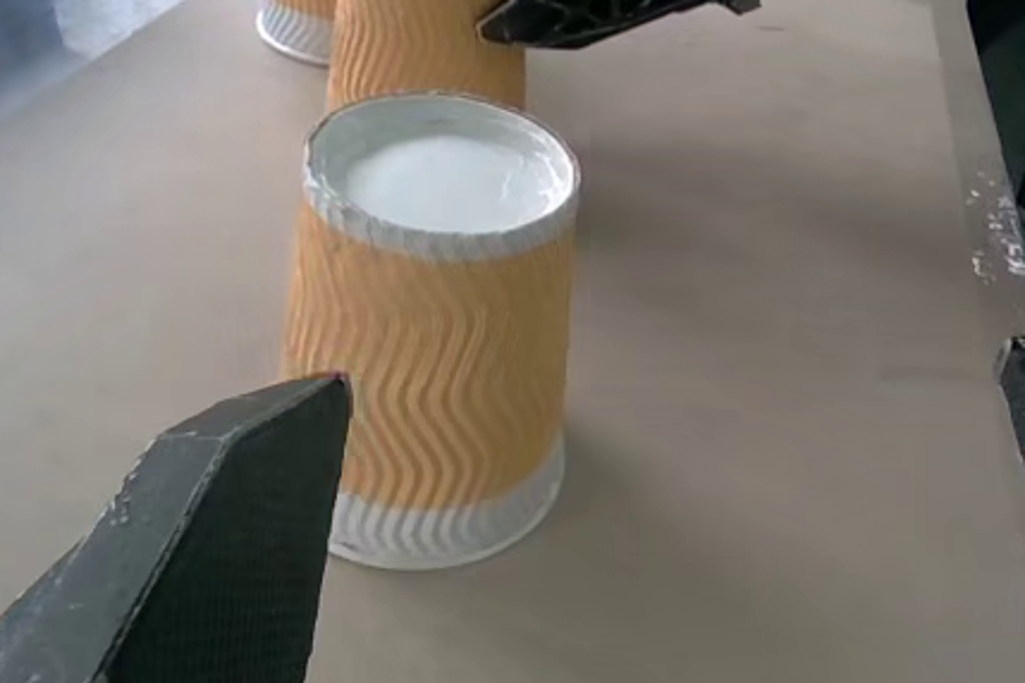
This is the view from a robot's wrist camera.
To grasp the cup at pixel (433, 263), what opening width is needed?
(1) 0.097 m (2) 0.060 m

2

What is the maximum extent of the cup at pixel (433, 263)?
(1) 0.226 m (2) 1.068 m (3) 0.491 m (4) 0.104 m

4

How far does the cup at pixel (433, 263) lie from the point of view of this shot?
(1) 0.062 m (2) 0.175 m (3) 0.294 m (4) 0.104 m

2

